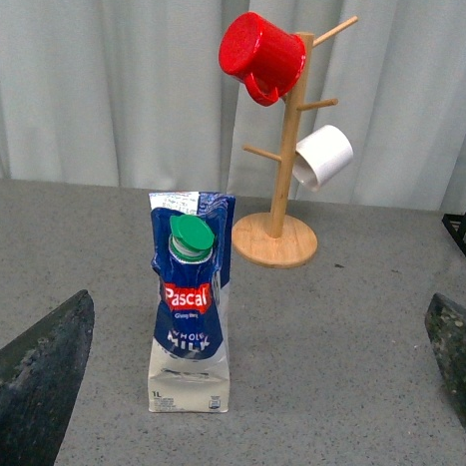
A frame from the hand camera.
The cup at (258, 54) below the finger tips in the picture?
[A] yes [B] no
[B] no
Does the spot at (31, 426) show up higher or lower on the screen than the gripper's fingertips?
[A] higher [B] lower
[B] lower
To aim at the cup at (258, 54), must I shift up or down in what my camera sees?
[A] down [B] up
[B] up
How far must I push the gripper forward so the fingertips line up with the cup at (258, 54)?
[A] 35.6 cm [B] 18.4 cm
[A] 35.6 cm
